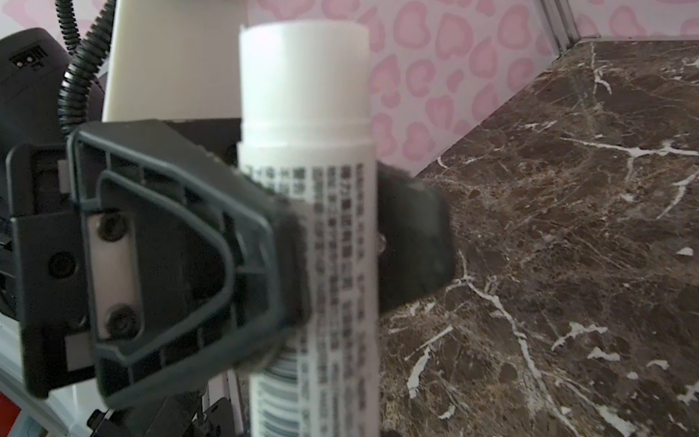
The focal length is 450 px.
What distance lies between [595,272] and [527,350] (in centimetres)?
9.2

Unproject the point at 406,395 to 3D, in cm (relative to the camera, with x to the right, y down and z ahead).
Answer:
(5.0, 14.8, 43.6)

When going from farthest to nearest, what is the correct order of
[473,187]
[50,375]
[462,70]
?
[462,70] > [473,187] > [50,375]

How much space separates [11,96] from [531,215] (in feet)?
1.591

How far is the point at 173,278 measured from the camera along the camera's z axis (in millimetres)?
110

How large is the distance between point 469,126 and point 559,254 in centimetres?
40.3

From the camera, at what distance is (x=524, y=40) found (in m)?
0.796

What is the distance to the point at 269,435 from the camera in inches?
3.19

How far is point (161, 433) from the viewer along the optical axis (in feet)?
1.293

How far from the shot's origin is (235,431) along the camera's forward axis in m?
0.510

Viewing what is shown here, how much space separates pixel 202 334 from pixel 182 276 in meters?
0.032

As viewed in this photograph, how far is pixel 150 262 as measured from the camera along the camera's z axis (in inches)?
4.22

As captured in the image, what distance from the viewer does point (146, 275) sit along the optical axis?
0.350ft

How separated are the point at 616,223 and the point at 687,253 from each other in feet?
0.215

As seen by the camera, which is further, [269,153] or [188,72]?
[188,72]

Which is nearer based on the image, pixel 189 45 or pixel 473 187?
pixel 189 45

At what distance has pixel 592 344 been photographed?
1.245ft

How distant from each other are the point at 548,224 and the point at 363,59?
18.29 inches

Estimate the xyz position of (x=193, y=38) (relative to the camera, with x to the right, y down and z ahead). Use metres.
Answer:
(-0.051, -0.055, 0.137)

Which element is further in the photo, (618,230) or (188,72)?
(618,230)

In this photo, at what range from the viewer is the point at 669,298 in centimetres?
37.4

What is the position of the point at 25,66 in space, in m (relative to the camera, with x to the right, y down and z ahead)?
(-0.132, -0.058, 0.168)

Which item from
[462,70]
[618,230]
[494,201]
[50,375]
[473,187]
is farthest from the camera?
[462,70]
